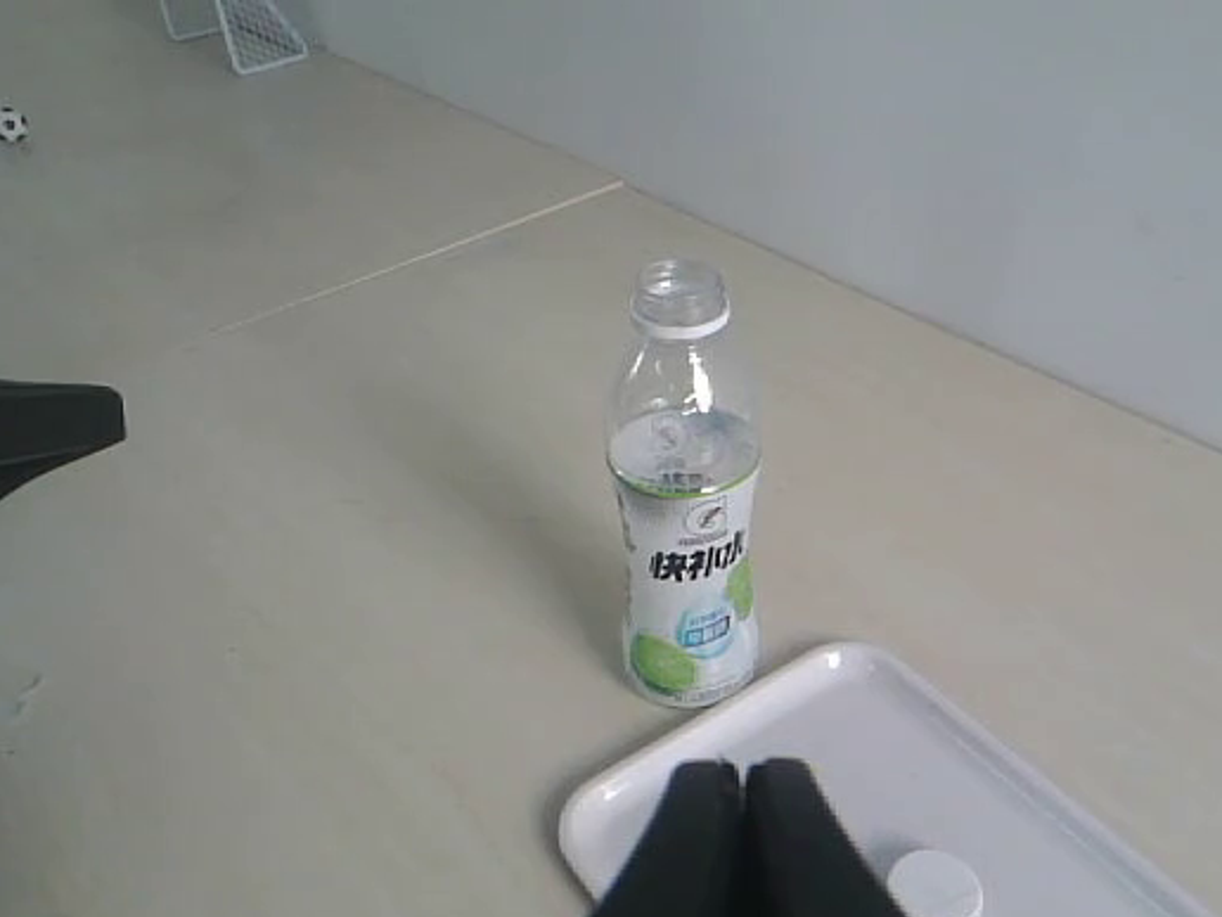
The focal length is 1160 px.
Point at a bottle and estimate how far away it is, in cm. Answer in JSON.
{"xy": [683, 444], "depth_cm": 44.9}
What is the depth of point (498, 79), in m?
1.13
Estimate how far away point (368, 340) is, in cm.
84.7
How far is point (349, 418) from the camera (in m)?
0.77
